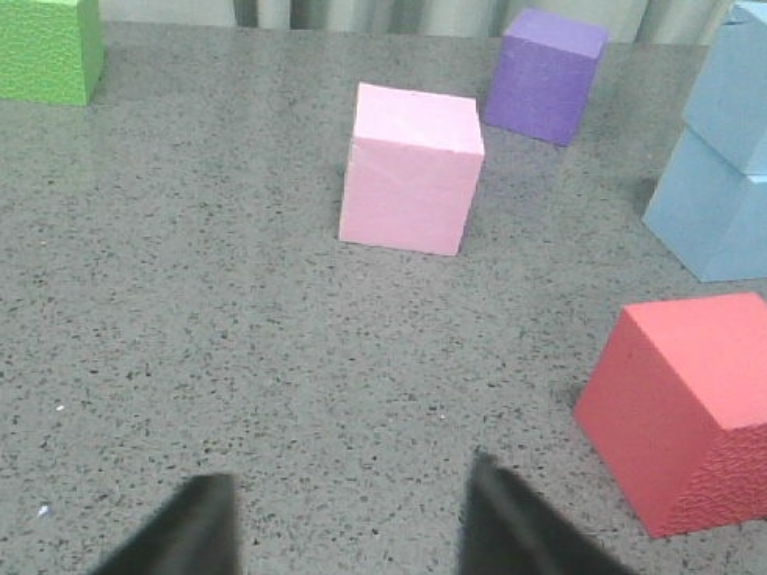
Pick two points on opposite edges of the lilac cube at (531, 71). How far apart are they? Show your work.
Actual size ≈ 5.9 cm
Edge pixels: (499, 62), (589, 88)
Apparent size = √((589 − 499)² + (88 − 62)²) = 94 px
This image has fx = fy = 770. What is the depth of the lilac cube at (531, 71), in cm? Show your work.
Depth = focal length × actual size / apparent size = 770 × 5.9 / 94 = 48.3 cm
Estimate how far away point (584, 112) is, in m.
0.553
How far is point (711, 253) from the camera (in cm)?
40.1
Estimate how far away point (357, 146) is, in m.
0.359
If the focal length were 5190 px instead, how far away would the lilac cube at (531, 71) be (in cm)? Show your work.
Depth = focal length × actual size / apparent size = 5190 × 5.9 / 94 = 325.8 cm
